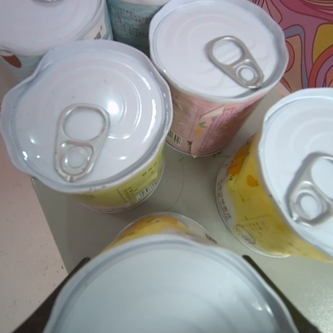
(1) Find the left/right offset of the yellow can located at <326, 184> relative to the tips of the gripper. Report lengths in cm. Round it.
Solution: right by 7
